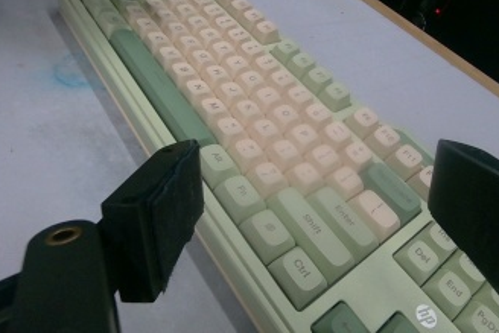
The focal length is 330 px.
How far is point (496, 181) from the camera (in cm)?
7.6
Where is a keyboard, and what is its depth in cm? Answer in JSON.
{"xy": [336, 256], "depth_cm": 15.1}
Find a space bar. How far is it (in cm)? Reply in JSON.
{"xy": [184, 123], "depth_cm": 18.3}
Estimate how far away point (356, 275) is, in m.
0.154
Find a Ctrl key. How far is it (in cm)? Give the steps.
Position in the image: (294, 269)
Edge pixels: (283, 256), (312, 296)
Apparent size = sqrt((312 - 283)^2 + (296 - 256)^2) = 49 px
Actual size ≈ 2.1 cm
Distance = focal length * actual size / apparent size = 330 * 2.1 / 49 = 14.1 cm
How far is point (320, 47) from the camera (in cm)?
35.3
